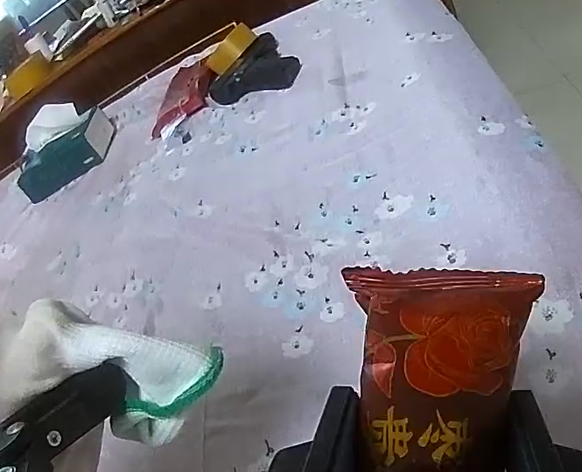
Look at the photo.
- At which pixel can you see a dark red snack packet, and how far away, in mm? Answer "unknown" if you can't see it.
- (442, 377), 102mm
